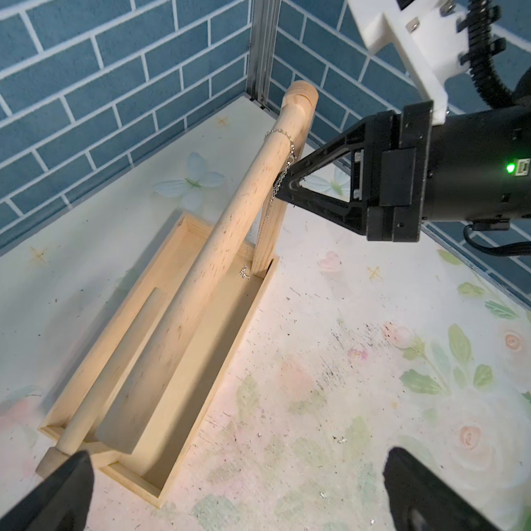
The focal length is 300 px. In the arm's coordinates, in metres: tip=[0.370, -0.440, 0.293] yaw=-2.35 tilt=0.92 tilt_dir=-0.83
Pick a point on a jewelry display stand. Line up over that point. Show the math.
Jewelry display stand: at (182, 381)
Spot straight below the gripper: (222, 442)
Error right in the image ≈ -0.050 m
Error up in the image ≈ 0.063 m
Image right, in the arm's axes = (cos(yaw), sin(yaw)) = (cos(-2.35), sin(-2.35)) = (-0.703, -0.711)
Image up, in the arm's axes = (-sin(yaw), cos(yaw)) = (0.711, -0.703)
Move = error right · image right + error up · image up = -0.050 · (-0.703, -0.711) + 0.063 · (0.711, -0.703) = (0.080, -0.009) m
Target = tip + move = (0.370, -0.440) + (0.080, -0.009) = (0.450, -0.449) m
Distance to move = √(0.080² + (-0.009)²) = 0.081 m
Lined up to begin with (within 0.02 m)? 0.081 ≥ 0.02, so no
